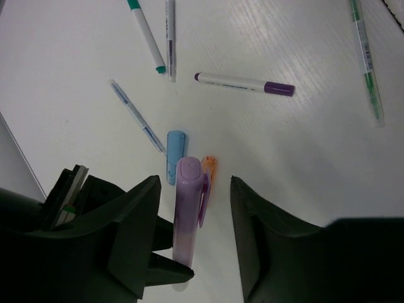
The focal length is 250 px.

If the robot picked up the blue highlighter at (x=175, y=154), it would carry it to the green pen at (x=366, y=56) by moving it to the right in the frame.
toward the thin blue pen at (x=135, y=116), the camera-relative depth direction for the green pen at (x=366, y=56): farther
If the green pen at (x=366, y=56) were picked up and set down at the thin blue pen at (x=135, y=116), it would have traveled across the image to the left.
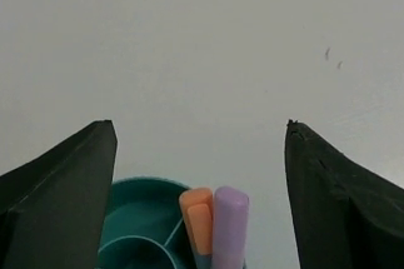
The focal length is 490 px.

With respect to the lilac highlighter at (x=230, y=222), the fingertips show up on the left side of the frame.
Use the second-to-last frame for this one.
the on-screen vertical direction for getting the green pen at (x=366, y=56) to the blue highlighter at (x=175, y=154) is down
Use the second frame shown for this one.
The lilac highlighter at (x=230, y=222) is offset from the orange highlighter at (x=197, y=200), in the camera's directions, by 2 cm right, 1 cm down and 2 cm back.
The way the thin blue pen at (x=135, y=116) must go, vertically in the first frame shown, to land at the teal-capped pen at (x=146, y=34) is up.
